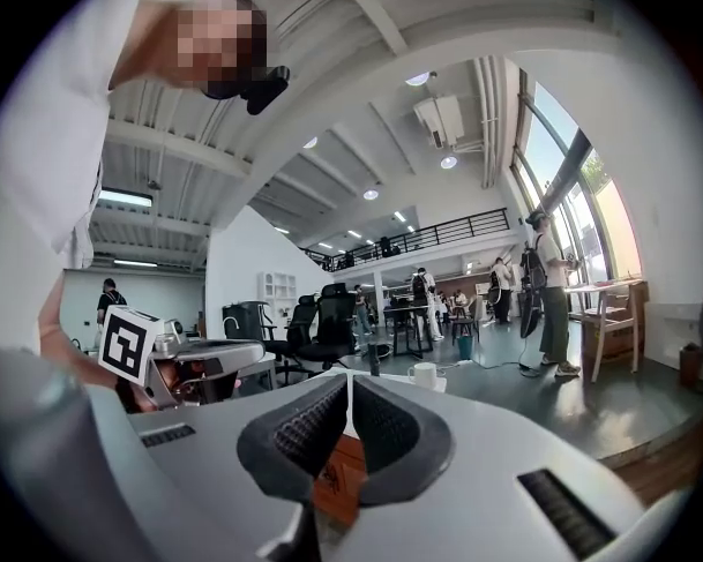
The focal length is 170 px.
the spot at pixel (339, 315) depth (from camera) (m): 2.03
the spot at pixel (291, 268) depth estimate (m): 4.83
estimated 3D distance, the spot at pixel (480, 212) to the spot at pixel (291, 268) (m): 6.92
camera-to-spot at pixel (189, 275) distance (m): 4.07
farther of the spot at pixel (427, 259) and the spot at pixel (232, 165): spot at pixel (427, 259)
the spot at pixel (480, 212) depth value (m): 5.37
distance from camera to the spot at pixel (398, 367) (m): 2.19
